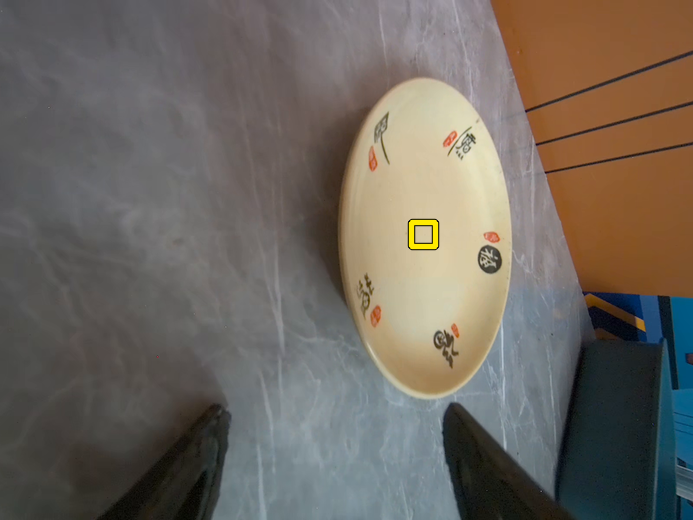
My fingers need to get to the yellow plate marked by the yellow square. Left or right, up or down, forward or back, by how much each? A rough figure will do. 0.05 m to the right, then 0.02 m up, then 0.09 m forward.
